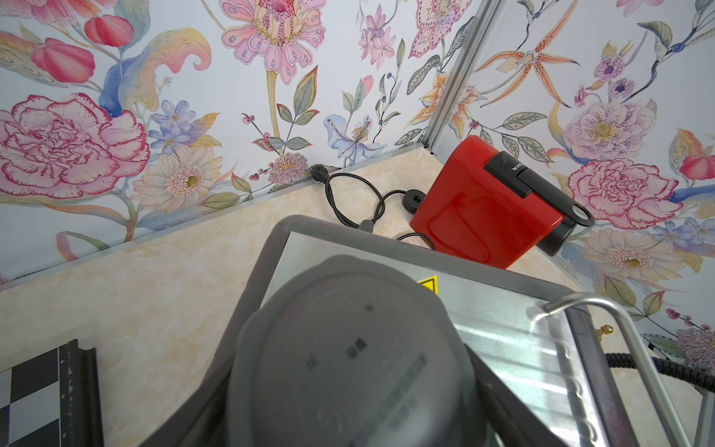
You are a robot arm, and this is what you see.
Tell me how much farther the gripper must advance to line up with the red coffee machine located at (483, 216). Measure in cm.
About 30.4 cm
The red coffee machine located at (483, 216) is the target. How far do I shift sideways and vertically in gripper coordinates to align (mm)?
Right by 211 mm / down by 95 mm
